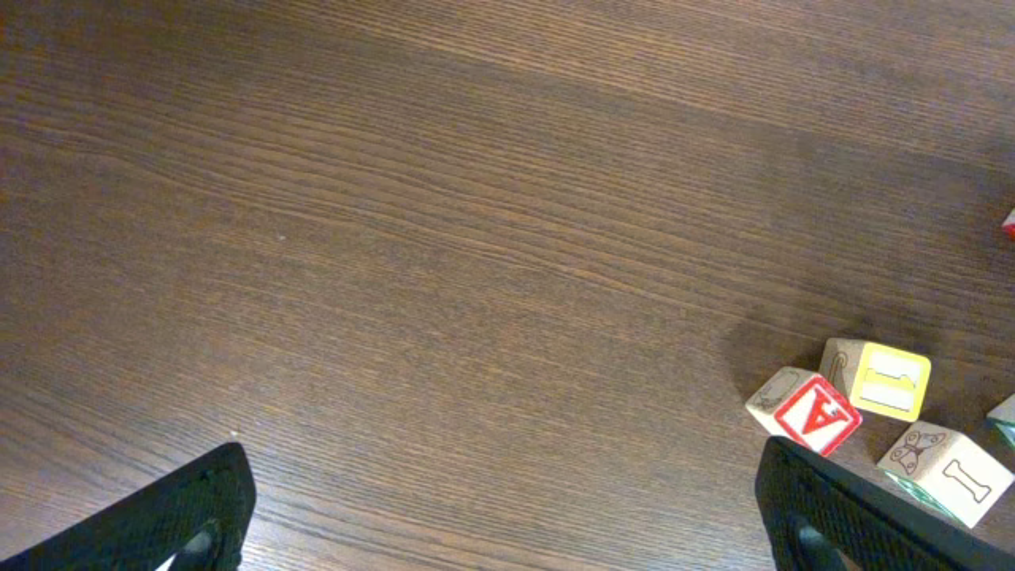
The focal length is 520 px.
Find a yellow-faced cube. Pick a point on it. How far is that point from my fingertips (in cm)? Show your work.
Where the fingertips would meet: at (503, 469), depth ≈ 9.5 cm
Yellow-faced cube: at (879, 373), depth ≈ 22.9 cm
Forward = object depth - fingertip depth = 22.9 - 9.5 = 13.4 cm
Right of the fingertips ≈ 16.8 cm
Down from the fingertips ≈ 0.5 cm
Total distance = √(forward² + right² + down²) = √(13.4² + 16.8² + 0.5²) = 21.5 cm
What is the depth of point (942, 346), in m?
0.258
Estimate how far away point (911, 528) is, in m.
0.064
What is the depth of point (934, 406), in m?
0.257
